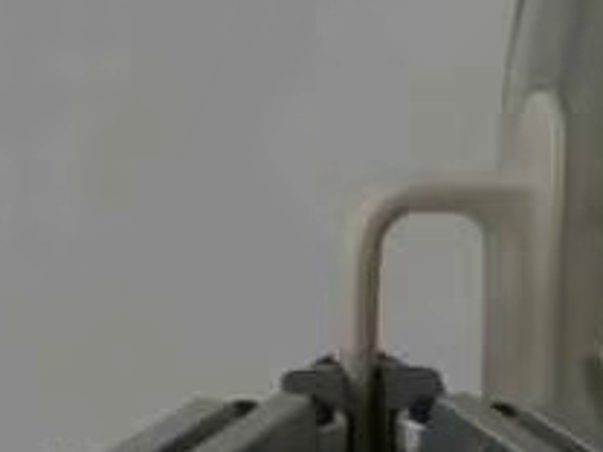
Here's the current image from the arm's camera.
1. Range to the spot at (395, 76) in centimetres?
50.3
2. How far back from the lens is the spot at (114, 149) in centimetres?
51.3
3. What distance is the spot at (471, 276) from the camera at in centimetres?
52.1
